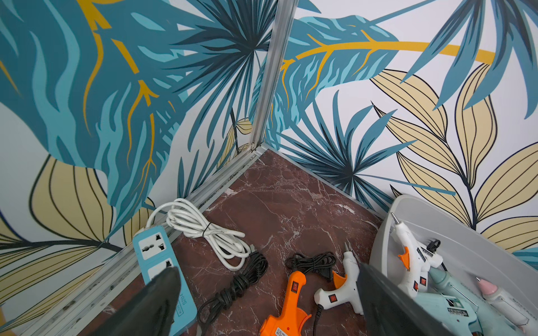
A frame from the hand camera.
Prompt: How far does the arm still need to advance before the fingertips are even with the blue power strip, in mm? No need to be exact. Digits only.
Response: 150

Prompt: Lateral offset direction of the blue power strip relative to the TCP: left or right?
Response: left

